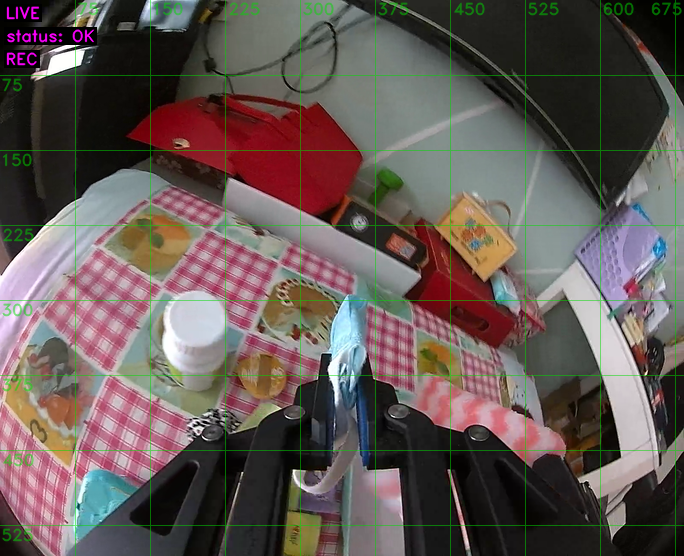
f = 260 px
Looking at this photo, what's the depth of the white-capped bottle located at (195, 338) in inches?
6.3

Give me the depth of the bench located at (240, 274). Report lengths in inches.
13.1

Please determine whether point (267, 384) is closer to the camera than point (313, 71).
yes

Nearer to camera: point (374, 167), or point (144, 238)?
point (144, 238)

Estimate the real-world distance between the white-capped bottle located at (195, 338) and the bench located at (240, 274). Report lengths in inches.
7.3

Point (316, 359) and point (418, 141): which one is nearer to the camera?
point (316, 359)

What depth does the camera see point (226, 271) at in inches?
12.8

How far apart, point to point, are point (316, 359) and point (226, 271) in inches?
6.5

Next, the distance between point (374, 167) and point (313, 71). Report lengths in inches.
12.5

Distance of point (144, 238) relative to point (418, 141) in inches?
25.4

